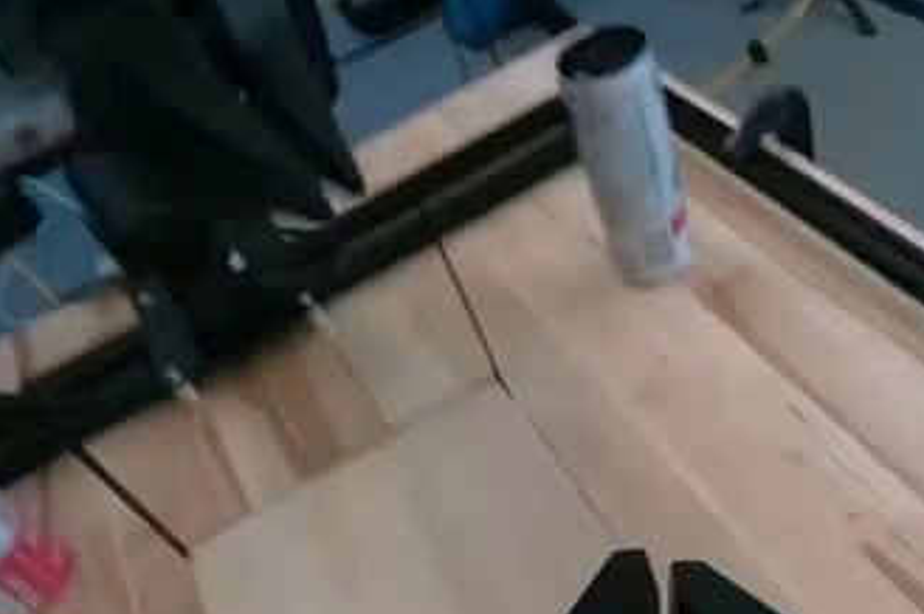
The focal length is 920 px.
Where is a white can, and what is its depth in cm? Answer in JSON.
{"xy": [612, 91], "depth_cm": 51.1}
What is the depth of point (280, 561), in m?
0.48
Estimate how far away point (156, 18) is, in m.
0.23
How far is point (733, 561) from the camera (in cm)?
47.1
